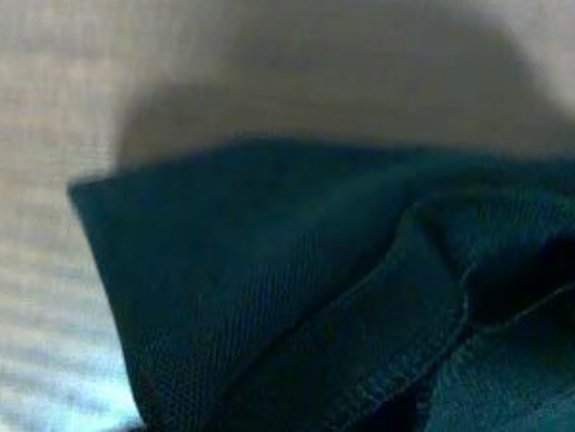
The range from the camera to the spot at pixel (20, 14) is 21.1 cm.
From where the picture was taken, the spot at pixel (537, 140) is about 21.7 cm away.
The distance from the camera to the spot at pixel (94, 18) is 21.2 cm.
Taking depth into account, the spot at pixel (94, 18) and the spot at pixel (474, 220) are 14.2 cm apart.
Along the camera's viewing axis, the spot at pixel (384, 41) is 21.5 cm out.
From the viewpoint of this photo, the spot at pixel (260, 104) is 21.4 cm away.
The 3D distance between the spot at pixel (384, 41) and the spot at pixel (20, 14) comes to 12.7 cm.
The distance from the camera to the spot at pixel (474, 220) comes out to 19.5 cm.
